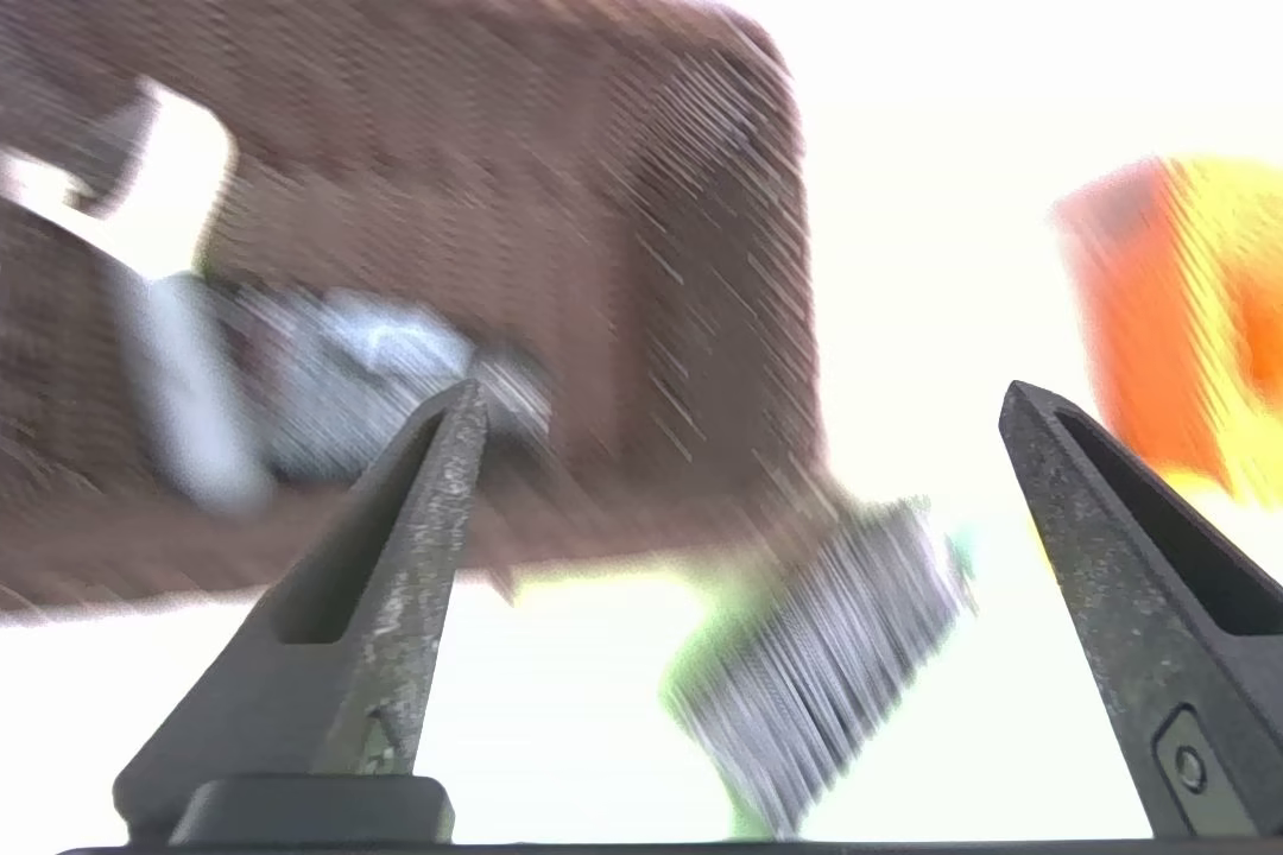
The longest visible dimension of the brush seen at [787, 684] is 136 mm.
